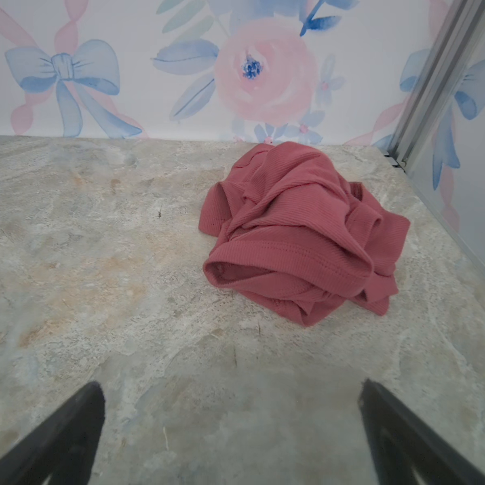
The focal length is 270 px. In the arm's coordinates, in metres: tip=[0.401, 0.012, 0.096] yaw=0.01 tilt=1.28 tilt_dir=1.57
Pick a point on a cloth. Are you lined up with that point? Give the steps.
Cloth: at (306, 251)
Where the gripper would land if lowered straight down: (223, 456)
Gap right in the picture ≈ 0.049 m
Gap up in the picture ≈ 0.088 m
Picture right, in the arm's axes = (cos(yaw), sin(yaw)) = (cos(0.01), sin(0.01)) = (1.000, 0.010)
Picture up, in the arm's axes = (-sin(yaw), cos(yaw)) = (-0.010, 1.000)
Move = gap right * picture right + gap up * picture up = 0.049 * (1.000, 0.010) + 0.088 * (-0.010, 1.000) = (0.048, 0.088) m
Goal = tip + move = (0.401, 0.012) + (0.048, 0.088) = (0.449, 0.100) m
Length of the move = sqrt(0.048^2 + 0.088^2) = 0.100 m
Lined up (within 0.02 m)? 0.100 >= 0.02, so no
